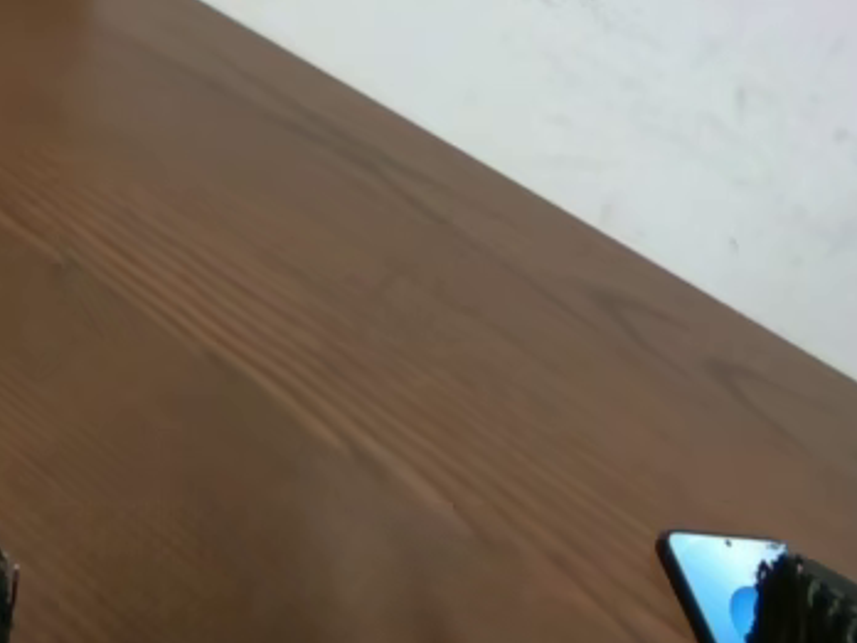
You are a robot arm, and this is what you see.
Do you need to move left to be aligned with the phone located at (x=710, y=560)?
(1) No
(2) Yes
(1) No
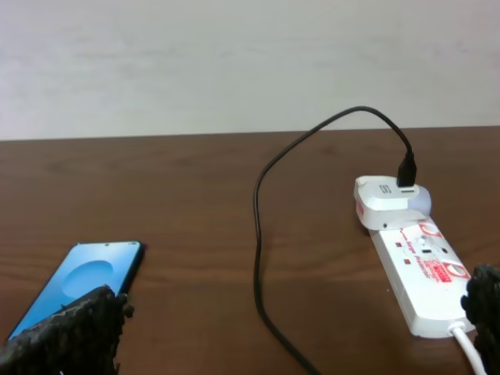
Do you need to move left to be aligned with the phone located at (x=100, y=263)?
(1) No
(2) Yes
(2) Yes
